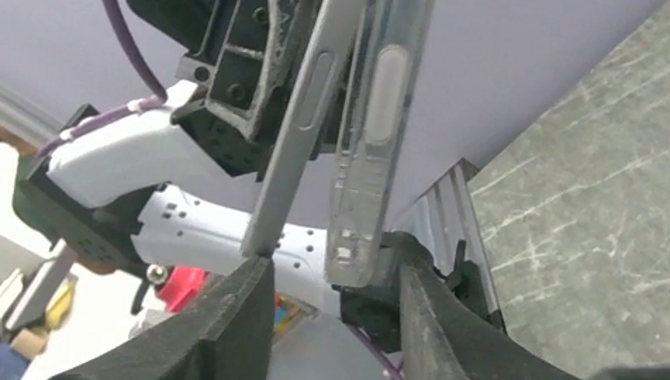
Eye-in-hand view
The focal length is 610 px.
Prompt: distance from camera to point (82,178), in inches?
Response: About 19.0 in from the camera.

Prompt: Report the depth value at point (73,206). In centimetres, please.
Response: 50.8 cm from the camera.

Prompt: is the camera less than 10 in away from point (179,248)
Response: Nope.

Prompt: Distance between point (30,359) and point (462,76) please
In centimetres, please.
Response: About 271.2 cm apart.

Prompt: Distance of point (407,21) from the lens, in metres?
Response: The depth is 0.116 m.

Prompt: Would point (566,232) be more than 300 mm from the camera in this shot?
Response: Yep.

